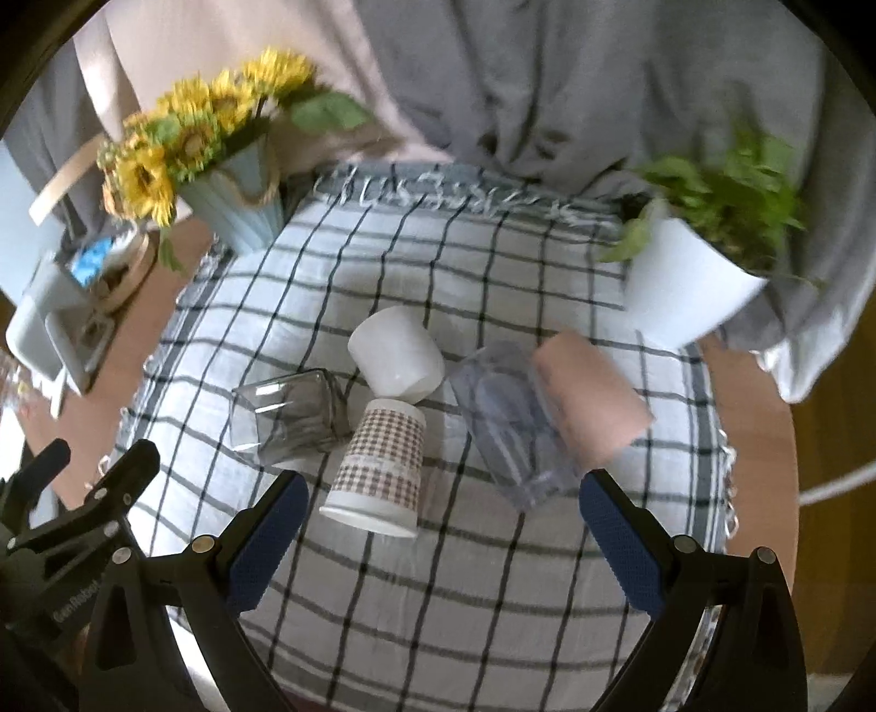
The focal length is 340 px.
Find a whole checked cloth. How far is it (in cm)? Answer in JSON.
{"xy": [503, 609], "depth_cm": 22.4}
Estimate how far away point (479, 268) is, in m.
0.38
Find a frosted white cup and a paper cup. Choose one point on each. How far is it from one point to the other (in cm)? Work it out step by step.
Frosted white cup: at (399, 362), depth ≈ 26.0 cm
Paper cup: at (597, 411), depth ≈ 23.3 cm
Offset across the image ≈ 15.3 cm
Depth offset = 26.0 − 23.3 = 2.7 cm
Distance = √(offset across the image² + depth offset²) = √(15.3² + 2.7²) = 15.5 cm
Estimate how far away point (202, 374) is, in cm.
31.9
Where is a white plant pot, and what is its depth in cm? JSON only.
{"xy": [683, 287], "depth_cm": 24.8}
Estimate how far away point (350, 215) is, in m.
0.43
